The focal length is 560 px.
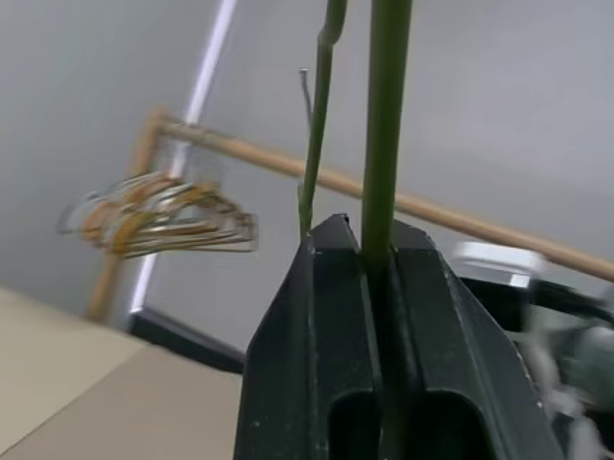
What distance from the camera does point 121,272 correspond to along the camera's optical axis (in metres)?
0.84

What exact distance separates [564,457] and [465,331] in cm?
1.7

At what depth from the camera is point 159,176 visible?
81.1cm

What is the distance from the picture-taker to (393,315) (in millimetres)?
70

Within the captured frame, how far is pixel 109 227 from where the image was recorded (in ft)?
2.31

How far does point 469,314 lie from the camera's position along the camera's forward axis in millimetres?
69

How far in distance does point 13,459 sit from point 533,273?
42.8 centimetres

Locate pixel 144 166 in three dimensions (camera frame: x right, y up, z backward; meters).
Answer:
(-0.240, 0.094, -0.814)

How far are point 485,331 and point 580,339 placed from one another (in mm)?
327

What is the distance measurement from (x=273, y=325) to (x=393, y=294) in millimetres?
16

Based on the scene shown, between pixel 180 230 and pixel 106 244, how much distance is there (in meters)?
0.12

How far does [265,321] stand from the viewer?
7.0cm

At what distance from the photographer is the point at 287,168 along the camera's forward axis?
82.1cm

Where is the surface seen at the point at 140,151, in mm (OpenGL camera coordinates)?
(-246, 117, -814)

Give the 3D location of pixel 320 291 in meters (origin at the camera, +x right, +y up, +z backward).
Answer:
(0.002, -0.008, -0.070)

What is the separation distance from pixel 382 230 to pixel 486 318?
18mm

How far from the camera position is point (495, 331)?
6.9 cm

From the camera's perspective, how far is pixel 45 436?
50.0 cm
